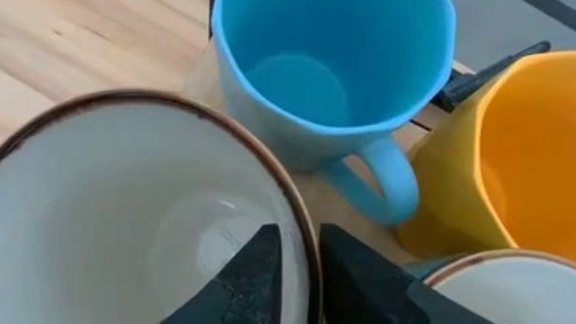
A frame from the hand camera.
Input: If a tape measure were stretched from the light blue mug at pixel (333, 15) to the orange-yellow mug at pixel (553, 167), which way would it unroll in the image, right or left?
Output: Right
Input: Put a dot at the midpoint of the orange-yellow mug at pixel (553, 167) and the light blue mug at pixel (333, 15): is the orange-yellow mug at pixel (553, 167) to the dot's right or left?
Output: Right
